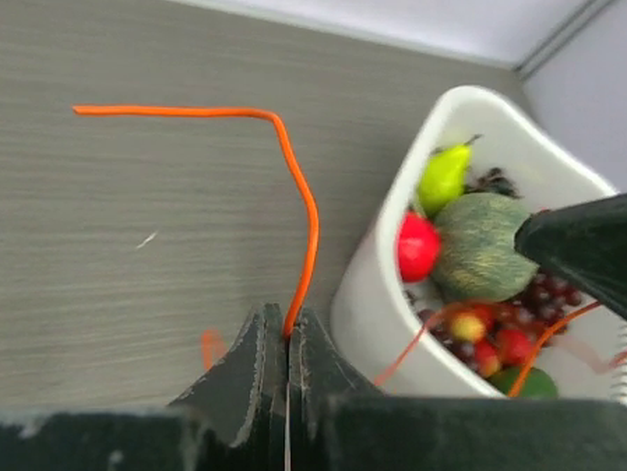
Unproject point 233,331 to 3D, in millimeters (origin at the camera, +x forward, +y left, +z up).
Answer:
(504, 74, -90)

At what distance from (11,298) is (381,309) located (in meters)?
0.298

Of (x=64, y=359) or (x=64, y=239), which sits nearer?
(x=64, y=359)

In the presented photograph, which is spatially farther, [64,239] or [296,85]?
[296,85]

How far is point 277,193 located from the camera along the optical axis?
1.978ft

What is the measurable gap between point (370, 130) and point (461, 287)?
251 millimetres

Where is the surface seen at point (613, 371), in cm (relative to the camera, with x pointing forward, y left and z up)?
(51.8, -28.4, -12.8)

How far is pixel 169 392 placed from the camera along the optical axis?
0.452 m

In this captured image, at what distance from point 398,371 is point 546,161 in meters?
0.326

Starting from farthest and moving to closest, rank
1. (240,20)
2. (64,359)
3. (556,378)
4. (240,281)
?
1. (240,20)
2. (556,378)
3. (240,281)
4. (64,359)

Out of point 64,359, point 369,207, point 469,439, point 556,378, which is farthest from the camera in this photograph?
point 369,207

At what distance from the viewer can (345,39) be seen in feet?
2.588

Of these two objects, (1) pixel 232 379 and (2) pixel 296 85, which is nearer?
(1) pixel 232 379

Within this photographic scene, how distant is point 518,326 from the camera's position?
583 mm

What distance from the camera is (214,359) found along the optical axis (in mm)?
483

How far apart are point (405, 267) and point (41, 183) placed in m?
0.355

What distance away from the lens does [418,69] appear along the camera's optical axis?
2.739 ft

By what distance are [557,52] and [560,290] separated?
542 mm

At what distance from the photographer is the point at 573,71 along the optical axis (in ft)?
3.058

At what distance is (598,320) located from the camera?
575mm

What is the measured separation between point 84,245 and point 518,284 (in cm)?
42.7

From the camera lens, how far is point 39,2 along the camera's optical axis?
0.580 metres

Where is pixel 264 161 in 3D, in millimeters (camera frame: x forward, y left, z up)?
(616, 55, 82)
